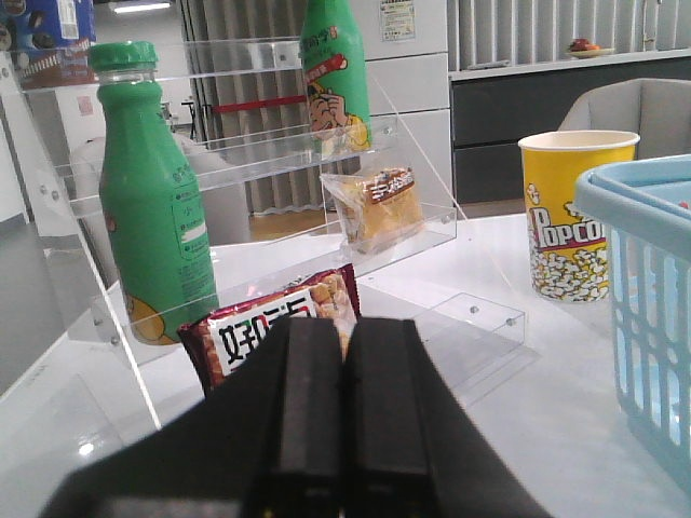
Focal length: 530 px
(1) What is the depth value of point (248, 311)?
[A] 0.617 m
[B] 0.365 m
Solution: [B] 0.365 m
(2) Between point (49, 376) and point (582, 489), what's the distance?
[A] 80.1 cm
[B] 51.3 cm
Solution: [B] 51.3 cm
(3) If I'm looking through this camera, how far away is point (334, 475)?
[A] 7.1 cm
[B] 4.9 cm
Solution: [A] 7.1 cm
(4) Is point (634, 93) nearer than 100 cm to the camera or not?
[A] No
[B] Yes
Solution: [A] No
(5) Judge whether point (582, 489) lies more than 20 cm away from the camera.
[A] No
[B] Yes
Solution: [B] Yes
